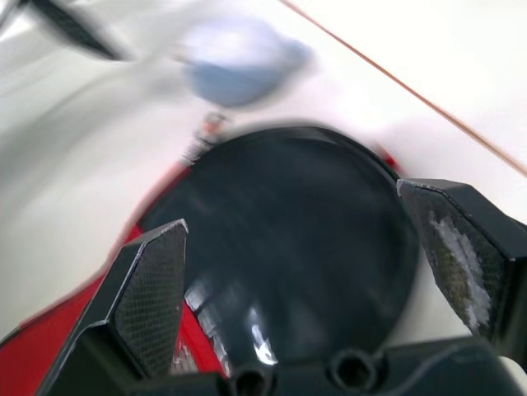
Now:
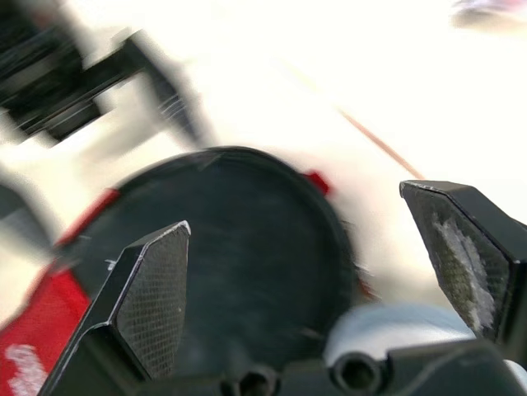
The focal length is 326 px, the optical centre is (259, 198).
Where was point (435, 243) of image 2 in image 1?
on the gripper
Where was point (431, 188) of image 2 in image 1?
on the gripper
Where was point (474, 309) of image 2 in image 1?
on the gripper
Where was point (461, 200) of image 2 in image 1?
on the gripper
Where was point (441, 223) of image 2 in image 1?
on the gripper
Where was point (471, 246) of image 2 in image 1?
on the gripper
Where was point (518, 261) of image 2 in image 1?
on the gripper
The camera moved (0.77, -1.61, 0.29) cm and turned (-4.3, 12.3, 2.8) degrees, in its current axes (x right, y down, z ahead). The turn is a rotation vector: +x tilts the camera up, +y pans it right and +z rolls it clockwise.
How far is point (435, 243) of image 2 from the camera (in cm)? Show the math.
Match in image 1: it moves with the camera, so can't triangulate
Depth ~ 8.3 cm
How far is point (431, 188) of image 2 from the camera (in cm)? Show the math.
Match in image 1: it moves with the camera, so can't triangulate
Depth ~ 8.1 cm
